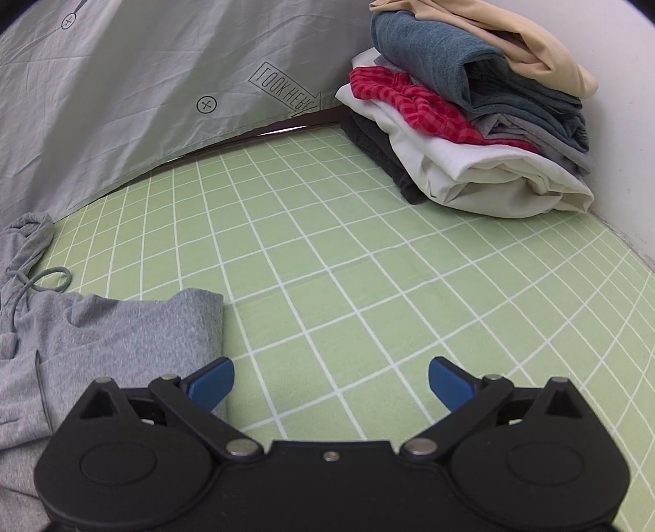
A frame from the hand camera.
Pixel [441, 210] vs pixel [399, 519]: how much deeper into the scene is the first, in centimetres? Tell me briefly.
Answer:
The extra depth of pixel [441, 210] over pixel [399, 519] is 26.0 centimeters.
Tell me the distance from the camera to pixel [407, 127]. In centimetres, please. Tell me briefly.
Answer:
Pixel [407, 127] is at a depth of 26.0 centimeters.
Compare the depth of pixel [439, 388] and pixel [123, 138]. Which is farther? Answer in a sentence.
Answer:
Given pixel [439, 388] and pixel [123, 138], the farther one from the lens is pixel [123, 138].
How much distance separates the camera from pixel [89, 165], in centimetres? Answer in a sentence.
Answer:
The estimated depth of pixel [89, 165] from the camera is 32.1 centimeters.
How far off is pixel [141, 142] from whoever took this picture, in centimetres? Tell me briefly.
Answer:
The scene depth at pixel [141, 142] is 33.8 centimeters.
I'm wondering how far pixel [441, 210] is from pixel [439, 388]. In centimetres, please. Answer in a sentence.
Answer:
The actual distance between pixel [439, 388] and pixel [441, 210] is close to 22.8 centimeters.
Pixel [407, 127] to pixel [89, 165], how far, in centimetres? Tell me briefly.
Answer:
Straight-line distance, pixel [407, 127] to pixel [89, 165]: 44.2 centimeters.
Estimate the distance that separates pixel [399, 519] and pixel [123, 138]. In centimetres, please. Tell me briefly.
Answer:
From pixel [399, 519] to pixel [123, 138] it is 49.1 centimeters.
